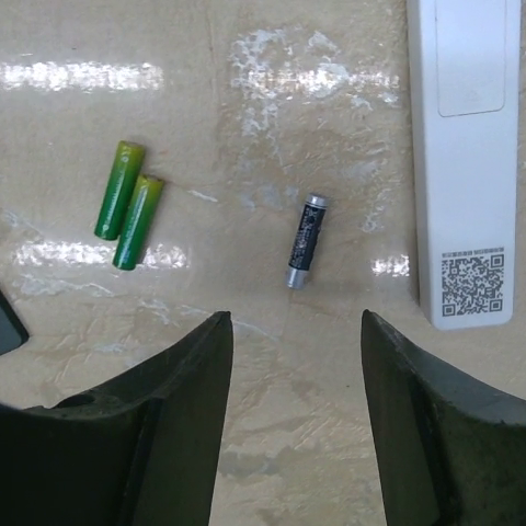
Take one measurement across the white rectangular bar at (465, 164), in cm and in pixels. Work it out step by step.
True span: about 3.8 cm
Opposite edges: (414, 164), (516, 164)
Apparent span = 516 - 414 = 102 px
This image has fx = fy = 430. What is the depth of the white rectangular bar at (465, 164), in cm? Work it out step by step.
Depth = focal length * true span / apparent span = 430 * 3.8 / 102 = 16.0 cm
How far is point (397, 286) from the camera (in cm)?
20.0
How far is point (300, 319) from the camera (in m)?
0.206
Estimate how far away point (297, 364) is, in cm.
21.3
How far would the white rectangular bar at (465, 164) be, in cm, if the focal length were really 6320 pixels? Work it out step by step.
Depth = focal length * true span / apparent span = 6320 * 3.8 / 102 = 235.5 cm
